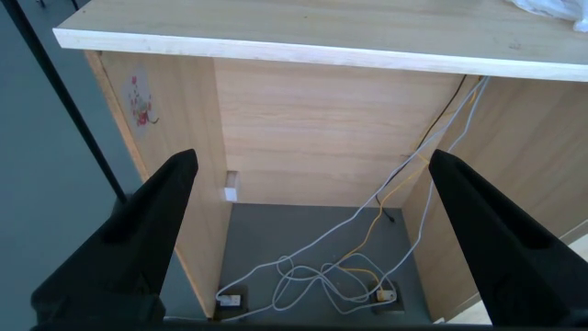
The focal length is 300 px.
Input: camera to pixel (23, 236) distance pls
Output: about 116.2 centimetres
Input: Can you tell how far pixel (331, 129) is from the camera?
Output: about 103.2 centimetres
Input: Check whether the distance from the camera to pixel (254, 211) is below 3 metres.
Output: yes
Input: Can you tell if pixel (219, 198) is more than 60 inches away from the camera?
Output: no
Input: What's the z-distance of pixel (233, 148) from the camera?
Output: about 108.5 centimetres
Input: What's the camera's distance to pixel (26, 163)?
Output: about 128.4 centimetres
